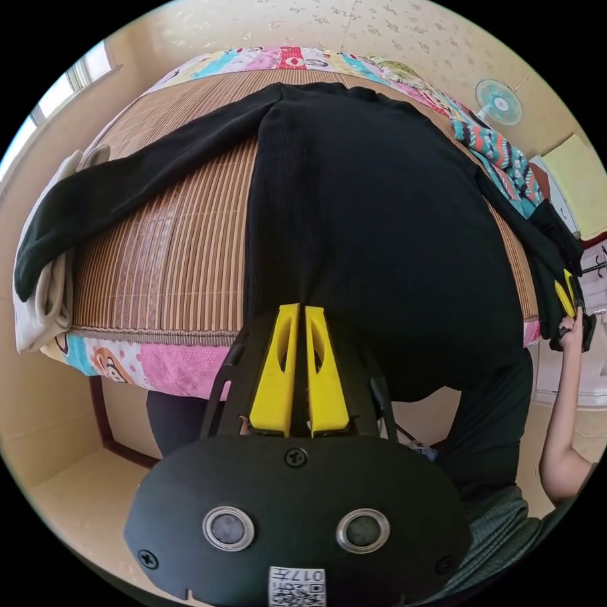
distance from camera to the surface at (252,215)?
roughly 223 mm
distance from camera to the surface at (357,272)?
roughly 236 mm
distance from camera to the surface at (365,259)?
roughly 240 mm
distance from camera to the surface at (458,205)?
roughly 290 mm
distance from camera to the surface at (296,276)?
roughly 226 mm
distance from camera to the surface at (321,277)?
roughly 230 mm
